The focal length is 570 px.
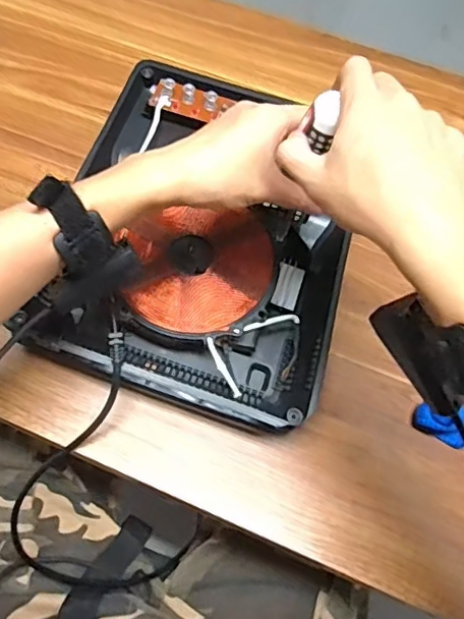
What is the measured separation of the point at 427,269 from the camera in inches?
12.10

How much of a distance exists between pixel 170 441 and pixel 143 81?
385 millimetres

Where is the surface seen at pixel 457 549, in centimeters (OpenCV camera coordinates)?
(18.0, 19.1, 50.7)

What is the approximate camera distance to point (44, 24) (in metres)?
0.67

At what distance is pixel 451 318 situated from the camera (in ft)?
1.00

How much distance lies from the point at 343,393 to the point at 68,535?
34.2cm

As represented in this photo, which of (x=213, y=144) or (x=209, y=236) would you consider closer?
(x=213, y=144)

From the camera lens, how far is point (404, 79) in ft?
2.32

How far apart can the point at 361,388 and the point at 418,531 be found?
123mm

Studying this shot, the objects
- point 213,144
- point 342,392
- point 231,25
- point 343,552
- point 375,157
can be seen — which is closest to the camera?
point 375,157

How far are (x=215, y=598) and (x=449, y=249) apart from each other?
490 millimetres

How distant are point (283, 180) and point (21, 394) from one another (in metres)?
0.30

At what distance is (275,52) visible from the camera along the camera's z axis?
0.70m

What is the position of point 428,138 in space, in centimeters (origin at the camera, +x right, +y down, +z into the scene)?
(11.3, -9.9, 33.1)

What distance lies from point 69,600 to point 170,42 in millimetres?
633

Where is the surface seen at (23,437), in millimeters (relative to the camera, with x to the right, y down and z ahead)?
(-240, 146, 653)

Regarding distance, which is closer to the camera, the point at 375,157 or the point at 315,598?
the point at 375,157

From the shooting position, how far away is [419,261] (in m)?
0.31

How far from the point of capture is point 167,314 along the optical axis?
496mm

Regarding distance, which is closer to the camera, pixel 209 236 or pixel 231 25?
pixel 209 236

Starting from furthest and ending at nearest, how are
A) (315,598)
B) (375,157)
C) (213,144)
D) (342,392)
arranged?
(315,598) > (342,392) > (213,144) > (375,157)

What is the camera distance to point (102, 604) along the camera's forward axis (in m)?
0.59

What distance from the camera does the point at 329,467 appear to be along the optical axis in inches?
20.62
